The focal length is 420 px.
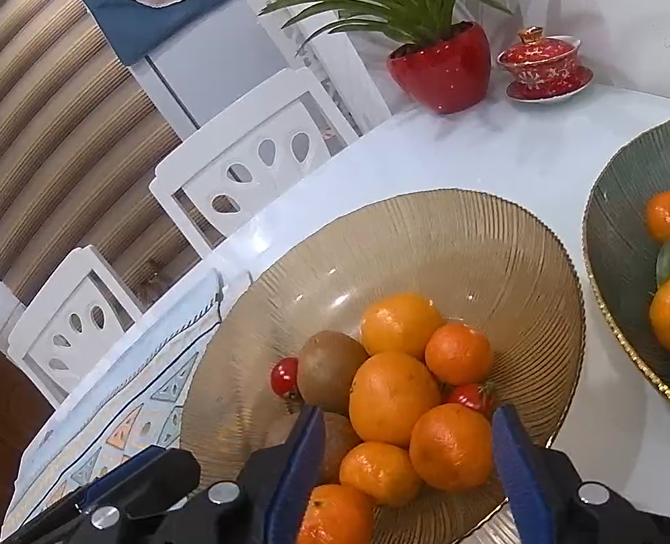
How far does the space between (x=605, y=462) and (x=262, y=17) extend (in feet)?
3.109

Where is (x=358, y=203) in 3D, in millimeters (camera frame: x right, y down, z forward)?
(27, -85, 509)

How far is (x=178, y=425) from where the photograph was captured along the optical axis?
36.9 centimetres

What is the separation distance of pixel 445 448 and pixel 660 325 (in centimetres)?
12.4

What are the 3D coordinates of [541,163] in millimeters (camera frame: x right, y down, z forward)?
(204, -116, 375)

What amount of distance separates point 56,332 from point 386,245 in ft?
2.722

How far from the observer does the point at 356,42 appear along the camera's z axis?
0.623 m

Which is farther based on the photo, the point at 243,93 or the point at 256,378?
the point at 243,93

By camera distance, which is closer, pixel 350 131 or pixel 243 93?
pixel 350 131

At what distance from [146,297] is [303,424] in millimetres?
2047

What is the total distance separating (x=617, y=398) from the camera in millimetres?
183

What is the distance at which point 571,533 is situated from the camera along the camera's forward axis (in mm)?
58

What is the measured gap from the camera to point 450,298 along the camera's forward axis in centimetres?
28.5

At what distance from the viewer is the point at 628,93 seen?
0.380 meters

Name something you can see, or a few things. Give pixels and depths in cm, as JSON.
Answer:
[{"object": "green dish", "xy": [626, 191], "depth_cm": 20.7}]

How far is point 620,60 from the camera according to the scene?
0.376 m

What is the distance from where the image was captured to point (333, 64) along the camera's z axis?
76.5cm

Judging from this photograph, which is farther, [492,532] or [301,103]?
[301,103]
